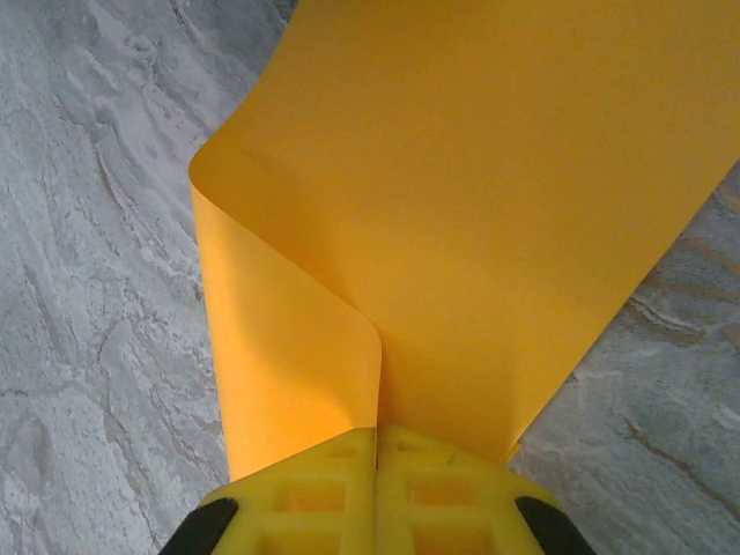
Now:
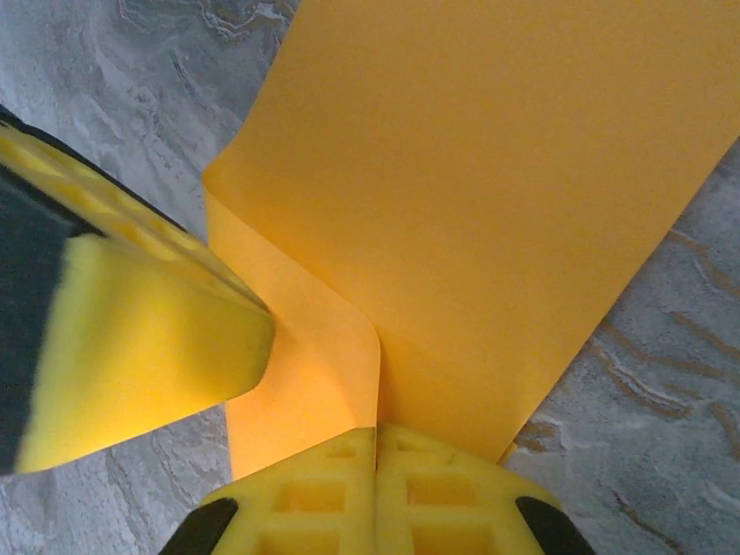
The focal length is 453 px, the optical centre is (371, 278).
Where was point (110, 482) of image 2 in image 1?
[108, 440]
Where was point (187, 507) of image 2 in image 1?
[189, 461]
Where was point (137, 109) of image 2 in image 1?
[134, 59]
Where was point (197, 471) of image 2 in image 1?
[199, 423]
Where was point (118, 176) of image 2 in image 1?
[115, 129]
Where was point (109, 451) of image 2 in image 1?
[107, 408]
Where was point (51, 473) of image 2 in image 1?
[47, 434]
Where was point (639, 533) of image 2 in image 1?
[650, 458]
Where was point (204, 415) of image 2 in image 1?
[206, 367]
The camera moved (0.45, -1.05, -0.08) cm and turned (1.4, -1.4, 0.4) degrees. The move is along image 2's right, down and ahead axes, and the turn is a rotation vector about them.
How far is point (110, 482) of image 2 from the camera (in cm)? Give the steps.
In image 1: (108, 440)
Lens distortion: small
With the camera's turn undone = (108, 440) rotated by (-1.4, 1.4, -0.4) degrees = (121, 452)
Parallax in y = 452 - 482 = -30 px
Pixels from centre = 452 - 278 = 174 px
Depth = (focal length * move down - pixels from centre * move ahead) / parallax = (453 * (-1.05) - 174 * (-0.08)) / (-30) = (-475.65 - (-13.92)) / (-30) = -461.73 / (-30) = 15.4 cm
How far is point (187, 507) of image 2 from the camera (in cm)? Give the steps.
In image 1: (189, 461)
Lens distortion: small
With the camera's turn undone = (189, 461) rotated by (-1.4, 1.4, -0.4) degrees = (201, 473)
Parallax in y = 473 - 507 = -34 px
Pixels from centre = 473 - 278 = 195 px
Depth = (focal length * move down - pixels from centre * move ahead) / parallax = (453 * (-1.05) - 195 * (-0.08)) / (-34) = (-475.65 - (-15.6)) / (-34) = -460.05 / (-34) = 13.5 cm
